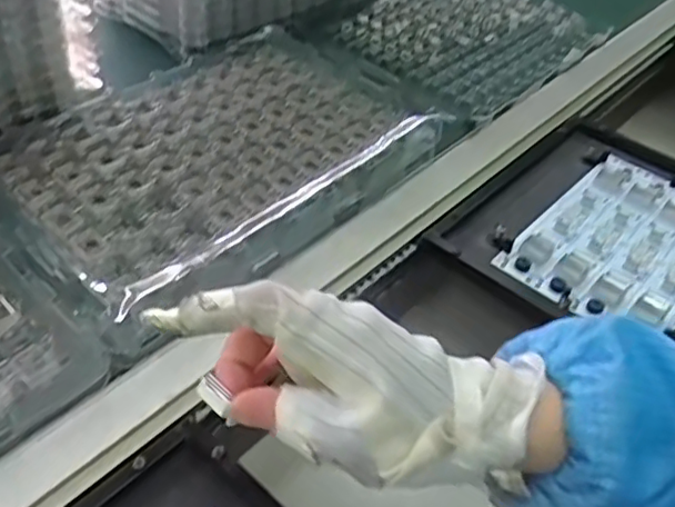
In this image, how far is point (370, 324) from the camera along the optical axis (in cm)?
28.0

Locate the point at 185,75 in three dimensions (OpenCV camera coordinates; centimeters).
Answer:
(-13.6, -15.9, 58.2)

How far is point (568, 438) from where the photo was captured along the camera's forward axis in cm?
28.1

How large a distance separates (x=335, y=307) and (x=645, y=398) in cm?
14.1

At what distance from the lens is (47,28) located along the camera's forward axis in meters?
0.52

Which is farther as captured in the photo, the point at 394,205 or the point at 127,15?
the point at 127,15

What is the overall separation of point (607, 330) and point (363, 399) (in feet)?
0.38

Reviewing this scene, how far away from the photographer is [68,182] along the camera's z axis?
477mm

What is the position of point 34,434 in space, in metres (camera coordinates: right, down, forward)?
(-0.174, 0.104, 0.370)

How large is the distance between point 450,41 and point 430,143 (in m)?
0.20

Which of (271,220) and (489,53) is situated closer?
(271,220)

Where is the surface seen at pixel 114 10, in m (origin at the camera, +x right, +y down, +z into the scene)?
(-0.240, -0.261, 0.698)

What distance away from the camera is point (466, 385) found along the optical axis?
28.3cm

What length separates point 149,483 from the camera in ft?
1.16

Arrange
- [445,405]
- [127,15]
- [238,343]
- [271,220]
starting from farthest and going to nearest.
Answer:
[127,15]
[271,220]
[238,343]
[445,405]

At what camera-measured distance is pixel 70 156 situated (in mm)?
492

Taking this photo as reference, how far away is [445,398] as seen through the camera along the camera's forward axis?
0.28m

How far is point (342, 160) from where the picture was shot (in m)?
0.53

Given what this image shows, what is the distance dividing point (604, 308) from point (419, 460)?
0.895 ft

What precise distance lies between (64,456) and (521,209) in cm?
41.7

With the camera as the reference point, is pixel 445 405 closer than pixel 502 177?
Yes

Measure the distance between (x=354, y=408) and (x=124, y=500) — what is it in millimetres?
161

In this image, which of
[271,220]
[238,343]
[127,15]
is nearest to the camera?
[238,343]
